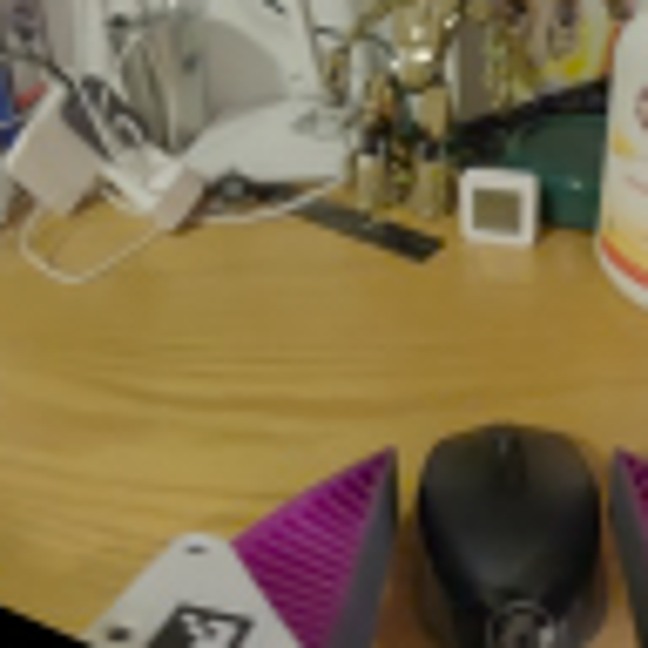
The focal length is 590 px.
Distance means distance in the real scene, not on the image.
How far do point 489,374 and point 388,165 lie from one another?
0.564 feet

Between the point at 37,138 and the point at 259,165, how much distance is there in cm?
18.9

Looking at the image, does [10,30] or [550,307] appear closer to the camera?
[550,307]

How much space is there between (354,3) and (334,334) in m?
0.31

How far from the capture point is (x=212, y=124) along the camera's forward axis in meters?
0.49

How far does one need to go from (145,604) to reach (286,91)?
49.7 cm

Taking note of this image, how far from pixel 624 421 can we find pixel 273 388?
156mm

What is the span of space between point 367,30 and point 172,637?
398 millimetres

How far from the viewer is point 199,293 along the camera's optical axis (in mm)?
345

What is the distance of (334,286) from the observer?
0.33 metres

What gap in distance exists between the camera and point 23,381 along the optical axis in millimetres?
305

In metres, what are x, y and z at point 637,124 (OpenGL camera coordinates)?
(0.135, 0.086, -0.221)

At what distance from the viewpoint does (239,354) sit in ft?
0.98

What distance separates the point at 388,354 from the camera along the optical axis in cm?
28.0

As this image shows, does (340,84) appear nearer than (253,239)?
No

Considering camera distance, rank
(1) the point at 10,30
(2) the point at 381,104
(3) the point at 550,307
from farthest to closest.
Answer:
1. (1) the point at 10,30
2. (2) the point at 381,104
3. (3) the point at 550,307

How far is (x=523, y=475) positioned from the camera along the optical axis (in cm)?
16.9

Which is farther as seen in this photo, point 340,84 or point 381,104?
point 340,84

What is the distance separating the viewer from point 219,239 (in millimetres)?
387

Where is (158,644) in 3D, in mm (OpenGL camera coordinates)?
(-31, -53, -84)

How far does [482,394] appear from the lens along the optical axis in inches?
9.81

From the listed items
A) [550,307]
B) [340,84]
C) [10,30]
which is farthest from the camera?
[10,30]

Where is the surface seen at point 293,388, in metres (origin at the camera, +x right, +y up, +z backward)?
(-0.015, -0.030, -0.273)
